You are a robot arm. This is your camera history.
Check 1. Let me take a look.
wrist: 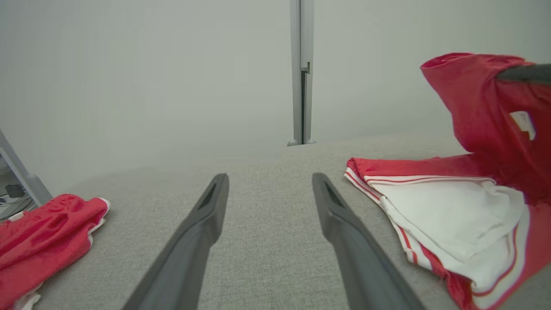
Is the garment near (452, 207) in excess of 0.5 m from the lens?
No.

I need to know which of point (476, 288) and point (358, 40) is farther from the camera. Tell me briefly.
Point (358, 40), I'd say.

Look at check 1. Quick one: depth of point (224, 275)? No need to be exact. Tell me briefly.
It's roughly 0.20 m from the lens.

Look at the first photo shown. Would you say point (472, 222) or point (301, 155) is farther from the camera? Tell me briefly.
Probably point (301, 155).

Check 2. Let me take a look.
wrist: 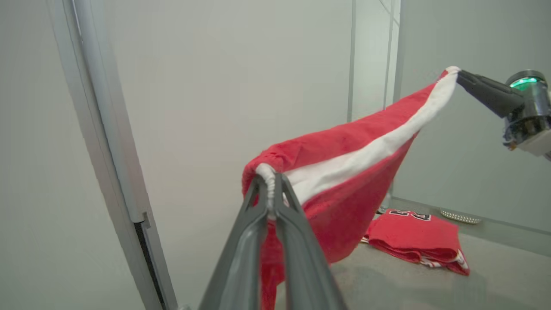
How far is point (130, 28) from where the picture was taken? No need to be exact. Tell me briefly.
Roughly 0.30 m from the viewpoint.

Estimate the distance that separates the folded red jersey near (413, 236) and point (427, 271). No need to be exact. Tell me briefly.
Around 0.07 m, point to point.

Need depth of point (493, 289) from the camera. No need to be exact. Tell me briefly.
0.34 m.

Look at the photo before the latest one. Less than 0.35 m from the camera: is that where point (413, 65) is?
No.

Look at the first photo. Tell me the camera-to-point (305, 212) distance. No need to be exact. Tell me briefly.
I'd say 0.26 m.

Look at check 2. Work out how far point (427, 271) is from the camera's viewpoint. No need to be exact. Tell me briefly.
Roughly 0.39 m from the viewpoint.

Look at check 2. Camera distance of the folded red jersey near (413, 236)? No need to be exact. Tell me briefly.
The camera is 0.40 m from the folded red jersey near (413, 236).

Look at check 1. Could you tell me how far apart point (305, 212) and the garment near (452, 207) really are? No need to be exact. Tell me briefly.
About 0.16 m, straight-line.

